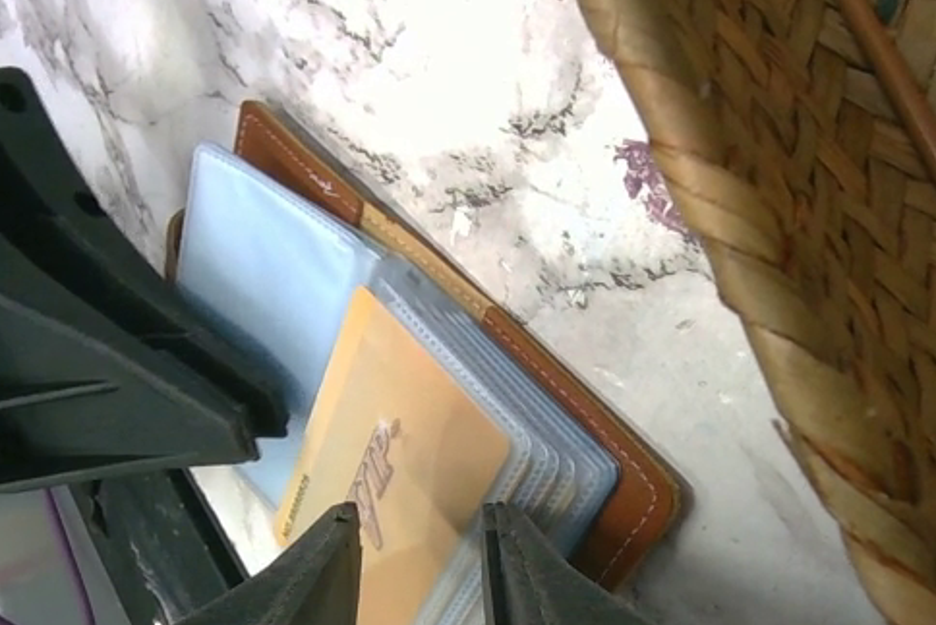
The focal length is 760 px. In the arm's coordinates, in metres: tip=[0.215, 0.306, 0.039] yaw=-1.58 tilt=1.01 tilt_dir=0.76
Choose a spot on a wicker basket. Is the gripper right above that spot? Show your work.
Wicker basket: at (867, 175)
Spot straight below the gripper: (464, 510)
Offset right in the picture ≈ 0.072 m
Offset up in the picture ≈ 0.061 m
Picture right, in the arm's axes = (cos(yaw), sin(yaw)) = (cos(-1.58), sin(-1.58)) = (-0.009, -1.000)
Picture up, in the arm's axes = (-sin(yaw), cos(yaw)) = (1.000, -0.009)
Move = offset right * picture right + offset up * picture up = 0.072 * (-0.009, -1.000) + 0.061 * (1.000, -0.009) = (0.060, -0.073) m
Goal = tip + move = (0.215, 0.306) + (0.060, -0.073) = (0.275, 0.233) m
Distance to move = sqrt(0.060^2 + (-0.073)^2) = 0.094 m
Lined up (within 0.02 m)? 0.094 >= 0.02, so no
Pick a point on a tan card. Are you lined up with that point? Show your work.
Tan card: at (403, 446)
Spot straight below the gripper: (464, 510)
Offset right in the picture ≈ -0.018 m
Offset up in the picture ≈ 0.011 m
Picture right, in the arm's axes = (cos(yaw), sin(yaw)) = (cos(-1.58), sin(-1.58)) = (-0.009, -1.000)
Picture up, in the arm's axes = (-sin(yaw), cos(yaw)) = (1.000, -0.009)
Move = offset right * picture right + offset up * picture up = -0.018 * (-0.009, -1.000) + 0.011 * (1.000, -0.009) = (0.011, 0.018) m
Goal = tip + move = (0.215, 0.306) + (0.011, 0.018) = (0.226, 0.324) m
Distance to move = sqrt(0.011^2 + 0.018^2) = 0.021 m
Lined up (within 0.02 m)? 0.021 >= 0.02, so no
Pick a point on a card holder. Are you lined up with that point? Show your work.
Card holder: at (639, 513)
Spot straight below the gripper: (464, 510)
Offset right in the picture ≈ 0.035 m
Offset up in the picture ≈ 0.005 m
Picture right, in the arm's axes = (cos(yaw), sin(yaw)) = (cos(-1.58), sin(-1.58)) = (-0.009, -1.000)
Picture up, in the arm's axes = (-sin(yaw), cos(yaw)) = (1.000, -0.009)
Move = offset right * picture right + offset up * picture up = 0.035 * (-0.009, -1.000) + 0.005 * (1.000, -0.009) = (0.005, -0.035) m
Goal = tip + move = (0.215, 0.306) + (0.005, -0.035) = (0.220, 0.271) m
Distance to move = sqrt(0.005^2 + (-0.035)^2) = 0.035 m
Lined up (within 0.02 m)? 0.035 >= 0.02, so no
